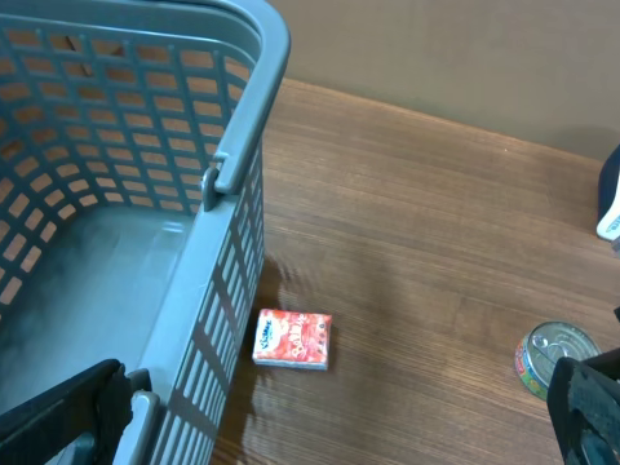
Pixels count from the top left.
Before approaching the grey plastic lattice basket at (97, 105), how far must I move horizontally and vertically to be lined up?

left by 212 millimetres, up by 13 millimetres

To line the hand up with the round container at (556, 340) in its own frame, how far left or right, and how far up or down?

right by 215 millimetres, down by 206 millimetres

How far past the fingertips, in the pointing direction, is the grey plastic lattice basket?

approx. 304 millimetres

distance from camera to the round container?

approx. 415 millimetres

